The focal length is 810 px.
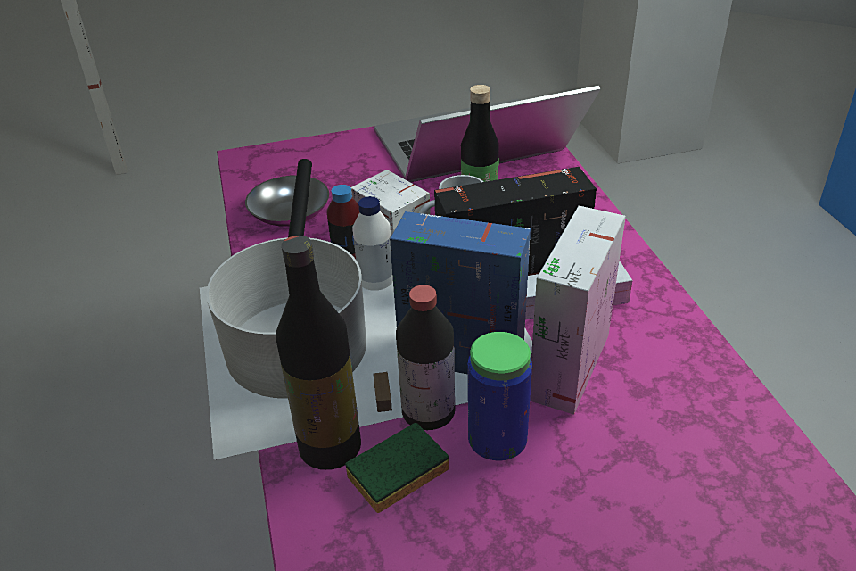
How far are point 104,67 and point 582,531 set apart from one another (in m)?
3.440

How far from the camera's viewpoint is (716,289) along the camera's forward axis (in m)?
2.301

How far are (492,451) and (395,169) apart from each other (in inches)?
27.27

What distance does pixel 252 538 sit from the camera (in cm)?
171.7

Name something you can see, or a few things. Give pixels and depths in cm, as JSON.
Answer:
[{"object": "laptop", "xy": [509, 122], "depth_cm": 135.1}, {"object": "box", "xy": [464, 275], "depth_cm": 96.9}]

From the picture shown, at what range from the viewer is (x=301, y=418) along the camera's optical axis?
0.910m

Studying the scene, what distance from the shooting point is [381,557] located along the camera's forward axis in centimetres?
86.6

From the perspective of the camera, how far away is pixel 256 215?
132.4 cm

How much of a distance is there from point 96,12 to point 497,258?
156.32 inches

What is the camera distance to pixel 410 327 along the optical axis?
0.917 metres

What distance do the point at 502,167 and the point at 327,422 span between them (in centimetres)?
72.5

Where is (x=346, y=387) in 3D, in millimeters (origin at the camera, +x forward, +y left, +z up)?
(898, 90, -113)

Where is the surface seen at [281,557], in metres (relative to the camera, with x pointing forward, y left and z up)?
(0.870, 0.157, -0.291)

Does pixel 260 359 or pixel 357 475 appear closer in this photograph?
pixel 357 475

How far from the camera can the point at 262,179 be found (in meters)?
1.475

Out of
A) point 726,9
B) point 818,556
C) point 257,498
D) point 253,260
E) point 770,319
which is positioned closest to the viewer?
point 818,556

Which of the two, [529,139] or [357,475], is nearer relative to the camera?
[357,475]

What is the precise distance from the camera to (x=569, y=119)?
141.0cm
